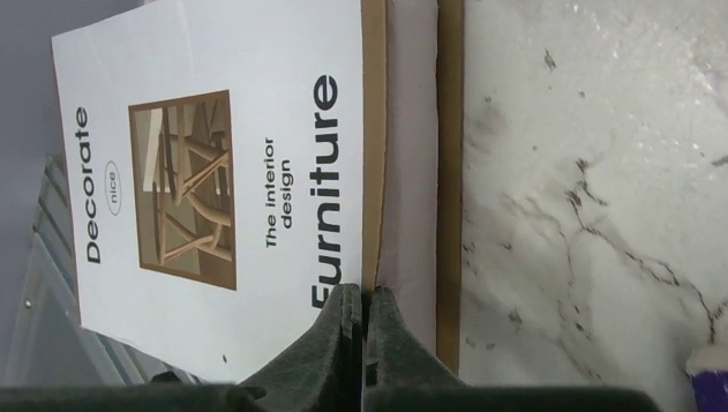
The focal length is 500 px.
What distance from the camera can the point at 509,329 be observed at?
6.44 inches

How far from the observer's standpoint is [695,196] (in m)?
0.128

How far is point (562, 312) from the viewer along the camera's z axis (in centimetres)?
15.2

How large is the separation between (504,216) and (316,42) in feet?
0.264

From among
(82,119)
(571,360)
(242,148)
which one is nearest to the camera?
(571,360)

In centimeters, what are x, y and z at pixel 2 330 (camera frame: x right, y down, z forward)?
(-32.4, 11.2, 45.4)

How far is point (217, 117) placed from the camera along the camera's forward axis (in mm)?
184

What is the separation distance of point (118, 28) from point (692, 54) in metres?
0.208

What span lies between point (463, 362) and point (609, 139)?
0.090 metres

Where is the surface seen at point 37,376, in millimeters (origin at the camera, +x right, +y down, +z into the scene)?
(-285, 150, 439)

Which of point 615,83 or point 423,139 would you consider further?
point 423,139

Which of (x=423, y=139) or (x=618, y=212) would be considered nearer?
(x=618, y=212)

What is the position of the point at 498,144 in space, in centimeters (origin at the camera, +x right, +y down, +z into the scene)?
(4.4, -2.0, 16.2)

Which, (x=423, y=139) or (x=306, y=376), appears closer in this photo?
(x=306, y=376)

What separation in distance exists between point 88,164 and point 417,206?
0.164 m

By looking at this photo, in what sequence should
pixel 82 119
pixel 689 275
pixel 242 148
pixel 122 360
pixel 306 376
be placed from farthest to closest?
pixel 122 360 → pixel 82 119 → pixel 242 148 → pixel 689 275 → pixel 306 376

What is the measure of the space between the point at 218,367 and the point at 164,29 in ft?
0.430

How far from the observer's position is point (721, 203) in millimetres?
124

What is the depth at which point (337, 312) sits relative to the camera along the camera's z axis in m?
0.116

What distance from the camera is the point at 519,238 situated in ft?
0.523

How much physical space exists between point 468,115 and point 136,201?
144mm

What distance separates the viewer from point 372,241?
148mm

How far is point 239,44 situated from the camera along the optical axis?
0.174 meters
